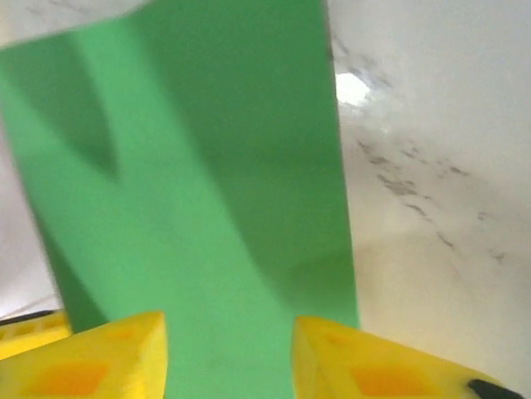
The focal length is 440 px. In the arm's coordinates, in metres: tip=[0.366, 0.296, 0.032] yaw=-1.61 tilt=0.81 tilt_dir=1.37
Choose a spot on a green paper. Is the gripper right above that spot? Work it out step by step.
Green paper: at (173, 129)
Going straight down, the gripper lands at: (279, 303)
Error right in the picture ≈ -0.033 m
Error up in the picture ≈ 0.037 m
Picture right, in the arm's axes = (cos(yaw), sin(yaw)) = (cos(-1.61), sin(-1.61)) = (-0.039, -0.999)
Picture up, in the arm's axes = (-sin(yaw), cos(yaw)) = (0.999, -0.039)
Move = error right · picture right + error up · picture up = -0.033 · (-0.039, -0.999) + 0.037 · (0.999, -0.039) = (0.038, 0.032) m
New position = tip + move = (0.366, 0.296) + (0.038, 0.032) = (0.404, 0.328) m
Distance to move = √(0.038² + 0.032²) = 0.050 m
Lined up (within 0.02 m)? 0.050 ≥ 0.02, so no
